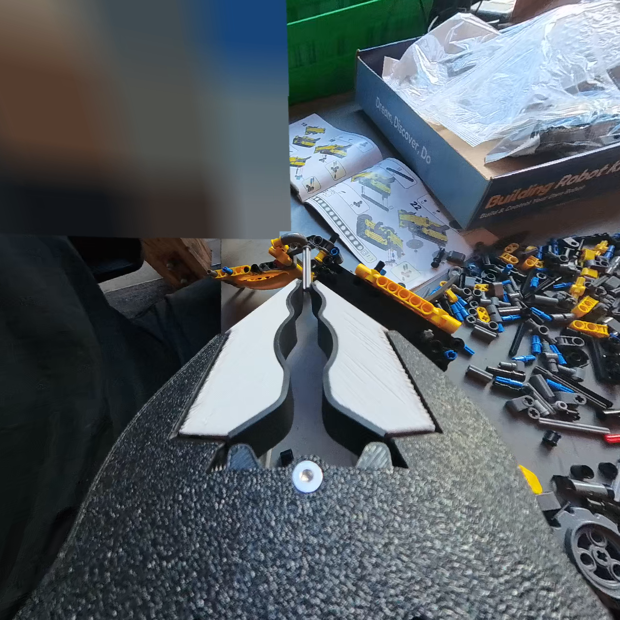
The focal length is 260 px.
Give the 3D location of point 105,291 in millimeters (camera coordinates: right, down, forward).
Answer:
(-980, -91, 1248)

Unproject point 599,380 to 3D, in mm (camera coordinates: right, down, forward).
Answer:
(209, 51, 188)

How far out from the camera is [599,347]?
0.647ft

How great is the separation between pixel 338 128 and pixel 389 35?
0.17 metres

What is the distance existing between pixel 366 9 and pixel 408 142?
0.25 meters

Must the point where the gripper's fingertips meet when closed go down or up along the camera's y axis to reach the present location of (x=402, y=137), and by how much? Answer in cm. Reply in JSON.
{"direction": "up", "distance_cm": 19.8}

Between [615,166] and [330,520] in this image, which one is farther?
[615,166]

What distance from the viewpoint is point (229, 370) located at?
0.08m

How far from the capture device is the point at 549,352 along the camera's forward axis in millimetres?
196

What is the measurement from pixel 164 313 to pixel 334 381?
371 mm

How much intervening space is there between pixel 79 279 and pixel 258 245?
0.17 m

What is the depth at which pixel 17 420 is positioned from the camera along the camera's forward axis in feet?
0.56

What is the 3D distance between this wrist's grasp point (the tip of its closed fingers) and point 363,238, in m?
0.16

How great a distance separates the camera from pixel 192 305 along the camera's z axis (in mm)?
375

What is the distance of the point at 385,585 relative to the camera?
3.9 cm

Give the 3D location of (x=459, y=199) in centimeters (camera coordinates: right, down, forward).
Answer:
(14.6, -10.8, 25.4)

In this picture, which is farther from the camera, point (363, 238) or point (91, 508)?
point (363, 238)

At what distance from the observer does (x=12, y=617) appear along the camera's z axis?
0.508 ft

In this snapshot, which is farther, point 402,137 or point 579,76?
point 402,137

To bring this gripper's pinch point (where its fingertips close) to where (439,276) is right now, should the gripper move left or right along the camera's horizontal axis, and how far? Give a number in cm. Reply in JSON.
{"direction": "right", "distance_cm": 12.5}

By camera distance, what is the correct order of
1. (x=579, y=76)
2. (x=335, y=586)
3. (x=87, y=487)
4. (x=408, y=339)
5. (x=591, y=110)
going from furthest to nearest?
1. (x=591, y=110)
2. (x=579, y=76)
3. (x=87, y=487)
4. (x=408, y=339)
5. (x=335, y=586)

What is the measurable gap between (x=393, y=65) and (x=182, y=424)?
0.46 metres

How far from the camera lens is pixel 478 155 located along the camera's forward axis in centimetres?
32.4

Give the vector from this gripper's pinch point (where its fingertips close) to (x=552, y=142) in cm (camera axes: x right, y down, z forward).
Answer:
(25.8, -16.3, 12.3)

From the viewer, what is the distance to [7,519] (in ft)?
0.52

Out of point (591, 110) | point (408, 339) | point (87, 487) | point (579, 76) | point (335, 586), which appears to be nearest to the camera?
point (335, 586)

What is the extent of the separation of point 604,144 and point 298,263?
0.31m
